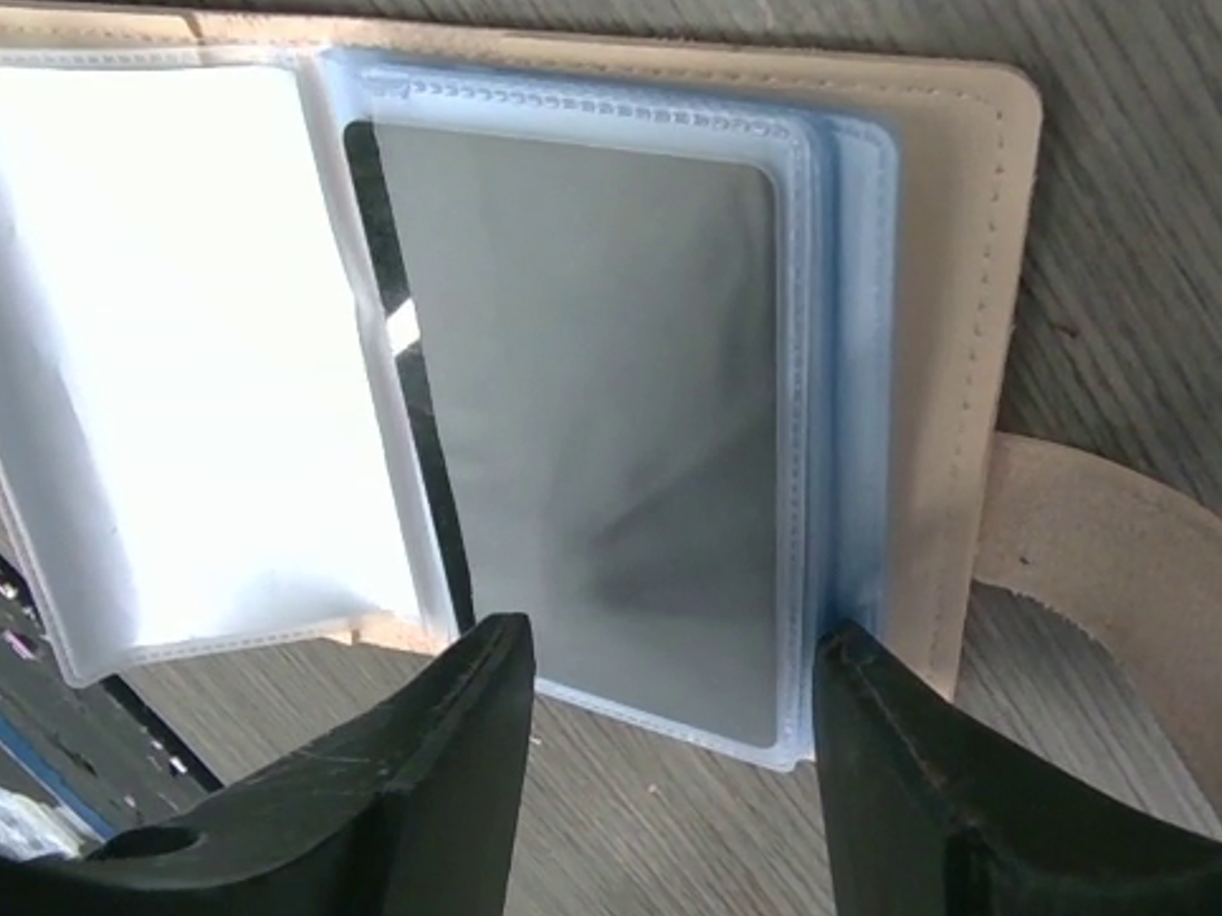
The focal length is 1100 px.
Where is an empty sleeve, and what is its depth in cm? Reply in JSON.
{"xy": [160, 368], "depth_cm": 15.5}
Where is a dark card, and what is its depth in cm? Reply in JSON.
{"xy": [603, 418], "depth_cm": 13.4}
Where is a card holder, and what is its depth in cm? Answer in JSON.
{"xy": [944, 345], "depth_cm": 11.9}
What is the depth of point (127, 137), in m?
0.14
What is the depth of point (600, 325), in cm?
12.6
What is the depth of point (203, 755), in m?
0.26
